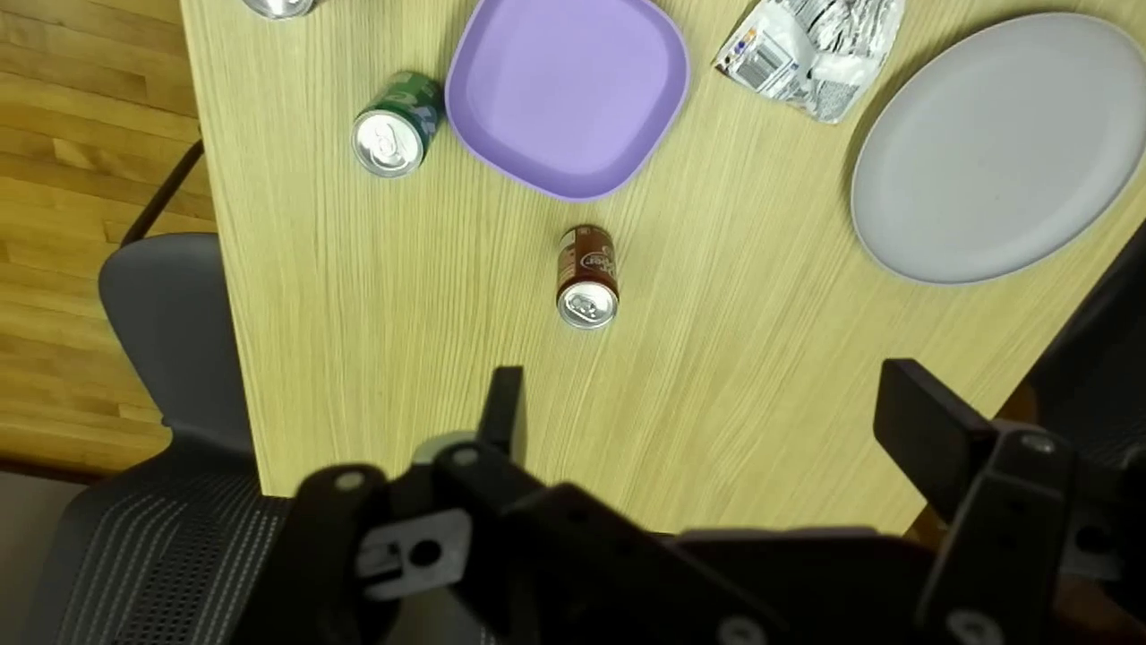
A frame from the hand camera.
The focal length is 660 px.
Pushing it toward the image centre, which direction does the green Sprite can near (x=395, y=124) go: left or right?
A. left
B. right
B. right
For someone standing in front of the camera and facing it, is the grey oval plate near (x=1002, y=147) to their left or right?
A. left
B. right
A. left
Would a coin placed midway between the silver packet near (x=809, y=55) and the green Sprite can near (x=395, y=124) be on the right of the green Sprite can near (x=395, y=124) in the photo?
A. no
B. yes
B. yes
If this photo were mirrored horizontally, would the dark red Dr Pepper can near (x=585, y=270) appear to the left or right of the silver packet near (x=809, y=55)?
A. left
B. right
B. right
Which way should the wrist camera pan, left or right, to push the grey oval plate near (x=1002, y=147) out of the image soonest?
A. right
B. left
B. left
